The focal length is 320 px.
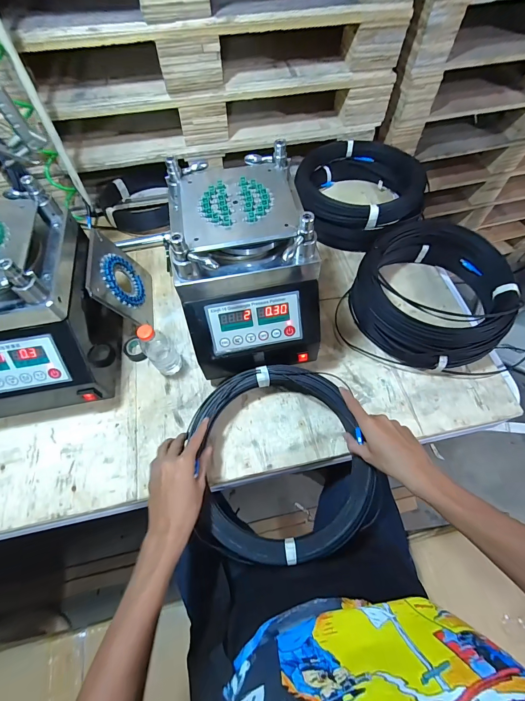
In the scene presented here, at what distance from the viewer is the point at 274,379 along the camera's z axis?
22.56 inches

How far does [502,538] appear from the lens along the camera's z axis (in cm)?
37.1

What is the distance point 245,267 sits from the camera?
470 millimetres

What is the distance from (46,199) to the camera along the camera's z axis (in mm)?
518

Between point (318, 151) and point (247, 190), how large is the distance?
1.536 ft

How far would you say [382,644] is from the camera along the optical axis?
0.31 meters

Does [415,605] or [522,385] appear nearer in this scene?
[415,605]

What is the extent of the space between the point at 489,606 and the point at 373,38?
1191 mm

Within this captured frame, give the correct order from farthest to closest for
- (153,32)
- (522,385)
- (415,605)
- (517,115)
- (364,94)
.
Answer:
(522,385) → (517,115) → (364,94) → (153,32) → (415,605)

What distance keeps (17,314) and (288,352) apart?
1.402 ft

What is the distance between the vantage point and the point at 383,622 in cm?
33.4

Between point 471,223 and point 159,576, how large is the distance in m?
1.54

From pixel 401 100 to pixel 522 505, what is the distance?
4.609ft

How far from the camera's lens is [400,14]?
2.323ft

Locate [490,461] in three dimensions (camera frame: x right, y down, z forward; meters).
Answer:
(0.868, 0.422, 1.208)

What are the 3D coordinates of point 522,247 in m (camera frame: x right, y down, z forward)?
(1.228, -0.486, 1.501)

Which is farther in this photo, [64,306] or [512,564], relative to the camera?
[64,306]

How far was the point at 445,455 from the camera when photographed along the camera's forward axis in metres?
1.22

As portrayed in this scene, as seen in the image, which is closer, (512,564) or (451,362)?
(512,564)

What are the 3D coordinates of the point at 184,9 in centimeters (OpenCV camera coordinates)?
(-15.6, -68.3, 63.7)

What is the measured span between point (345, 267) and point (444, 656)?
0.67 meters

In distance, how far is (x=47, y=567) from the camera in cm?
129.7

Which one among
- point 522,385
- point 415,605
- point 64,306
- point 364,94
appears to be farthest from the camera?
point 522,385
